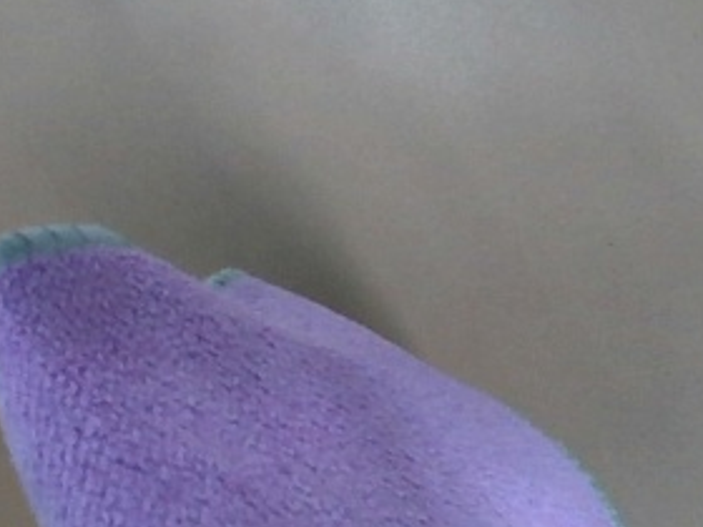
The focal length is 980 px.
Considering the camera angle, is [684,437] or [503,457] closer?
[503,457]

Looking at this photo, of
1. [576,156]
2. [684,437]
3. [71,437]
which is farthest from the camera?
[576,156]

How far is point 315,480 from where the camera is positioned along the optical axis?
0.144 m

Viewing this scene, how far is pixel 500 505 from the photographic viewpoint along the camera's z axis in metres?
0.167

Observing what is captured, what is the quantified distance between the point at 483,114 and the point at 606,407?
0.135 m

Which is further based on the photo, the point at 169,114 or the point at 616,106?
the point at 169,114

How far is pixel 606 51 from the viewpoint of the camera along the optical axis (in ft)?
1.408

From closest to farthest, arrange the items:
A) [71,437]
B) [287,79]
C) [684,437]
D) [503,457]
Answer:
[71,437] < [503,457] < [684,437] < [287,79]

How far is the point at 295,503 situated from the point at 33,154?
372 mm

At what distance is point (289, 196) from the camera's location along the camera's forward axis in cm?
44.3

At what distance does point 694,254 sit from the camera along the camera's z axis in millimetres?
409

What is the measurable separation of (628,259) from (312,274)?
13.3 centimetres

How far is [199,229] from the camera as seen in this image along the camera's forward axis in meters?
0.448

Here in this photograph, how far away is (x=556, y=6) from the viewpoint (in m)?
0.437

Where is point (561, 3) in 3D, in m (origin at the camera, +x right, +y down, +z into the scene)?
(0.090, -0.113, 0.436)

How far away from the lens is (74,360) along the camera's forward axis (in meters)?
0.140

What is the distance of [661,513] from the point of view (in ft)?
1.290

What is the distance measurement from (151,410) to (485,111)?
12.56 inches

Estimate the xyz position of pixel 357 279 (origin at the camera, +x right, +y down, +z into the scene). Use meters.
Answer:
(0.002, 0.007, 0.431)

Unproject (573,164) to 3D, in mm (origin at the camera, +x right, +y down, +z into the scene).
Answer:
(93, -42, 423)

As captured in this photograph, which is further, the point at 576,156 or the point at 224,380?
the point at 576,156

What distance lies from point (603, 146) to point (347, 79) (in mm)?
116

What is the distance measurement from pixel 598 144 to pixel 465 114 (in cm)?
5.8
